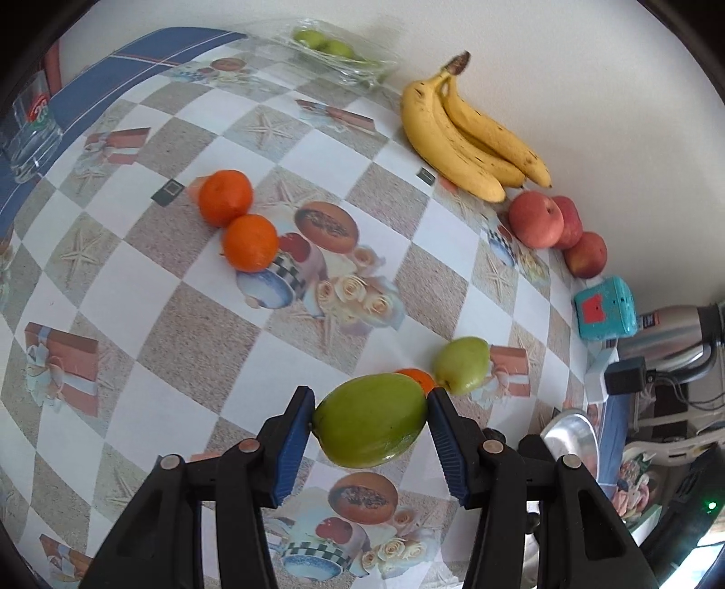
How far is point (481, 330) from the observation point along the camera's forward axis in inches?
9.17

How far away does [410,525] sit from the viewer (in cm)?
16.6

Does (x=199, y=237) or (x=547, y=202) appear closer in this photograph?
(x=199, y=237)

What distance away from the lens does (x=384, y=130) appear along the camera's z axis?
0.844ft

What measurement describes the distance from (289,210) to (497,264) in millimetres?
207

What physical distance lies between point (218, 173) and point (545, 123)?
0.40m

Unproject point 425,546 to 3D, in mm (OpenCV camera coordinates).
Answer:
(46, 182, 165)

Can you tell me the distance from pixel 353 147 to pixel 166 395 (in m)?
0.25

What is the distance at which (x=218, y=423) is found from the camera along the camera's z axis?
0.459 feet

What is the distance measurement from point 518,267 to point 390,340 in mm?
189

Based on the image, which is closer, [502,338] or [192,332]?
[192,332]

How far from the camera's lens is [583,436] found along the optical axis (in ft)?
0.80

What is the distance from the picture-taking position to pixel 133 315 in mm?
131

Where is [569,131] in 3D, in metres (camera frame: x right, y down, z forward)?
(0.283, -0.263, 0.244)

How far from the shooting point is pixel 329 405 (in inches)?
3.98

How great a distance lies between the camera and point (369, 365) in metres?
0.19

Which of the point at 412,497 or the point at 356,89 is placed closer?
the point at 412,497

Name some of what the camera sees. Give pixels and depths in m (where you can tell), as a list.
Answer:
- green fruit [370, 418]: 0.096 m
- glass mug [30, 132]
